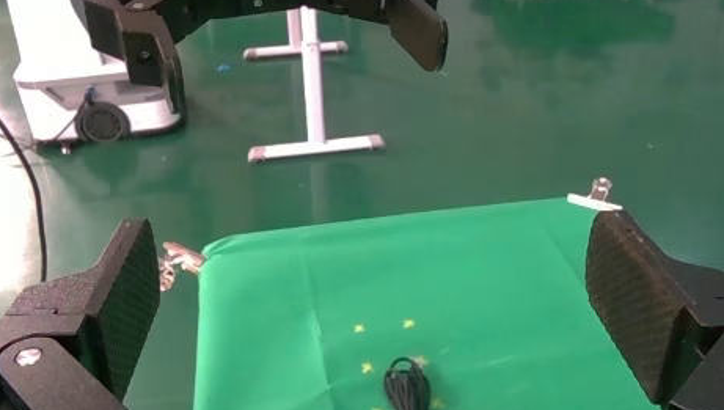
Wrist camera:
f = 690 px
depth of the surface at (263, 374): 75.1 cm
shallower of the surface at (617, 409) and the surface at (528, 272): The surface at (617, 409)
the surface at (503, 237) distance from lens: 95.3 cm
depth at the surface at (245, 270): 89.5 cm
